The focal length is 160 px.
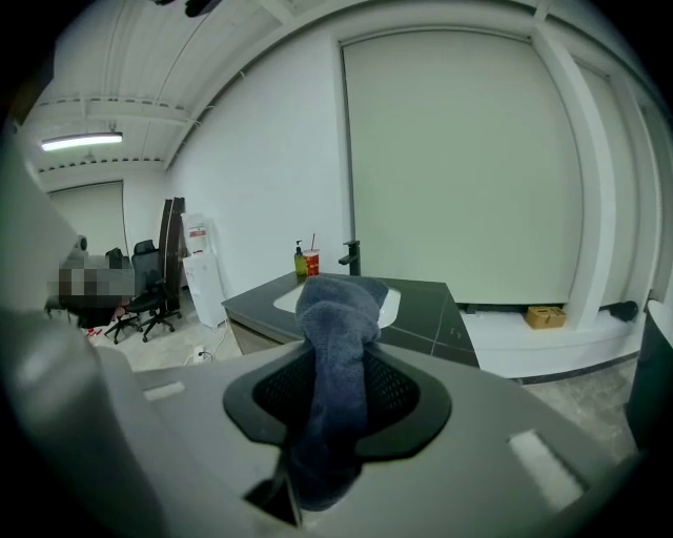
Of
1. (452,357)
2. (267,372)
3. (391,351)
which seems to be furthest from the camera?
(452,357)

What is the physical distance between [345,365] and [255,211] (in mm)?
1278

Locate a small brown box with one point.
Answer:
[546, 314]

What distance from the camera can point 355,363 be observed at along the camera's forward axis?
91mm

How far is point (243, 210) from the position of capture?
1.123 m

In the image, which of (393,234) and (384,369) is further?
(393,234)

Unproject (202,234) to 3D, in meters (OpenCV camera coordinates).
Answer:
(-1.459, -0.346, 1.316)

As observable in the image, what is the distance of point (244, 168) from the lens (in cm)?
101.5

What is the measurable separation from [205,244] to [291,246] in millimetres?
1182

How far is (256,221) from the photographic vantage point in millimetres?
1087

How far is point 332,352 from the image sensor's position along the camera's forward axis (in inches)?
3.60

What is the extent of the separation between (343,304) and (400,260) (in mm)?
824

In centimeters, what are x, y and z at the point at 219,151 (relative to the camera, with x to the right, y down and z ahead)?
(-121.0, -114.9, 110.9)

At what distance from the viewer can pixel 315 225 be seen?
0.890 metres

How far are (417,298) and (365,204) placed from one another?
0.603 m

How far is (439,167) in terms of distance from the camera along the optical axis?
64.3 cm

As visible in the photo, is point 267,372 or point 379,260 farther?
point 379,260

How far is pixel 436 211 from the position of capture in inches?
27.86
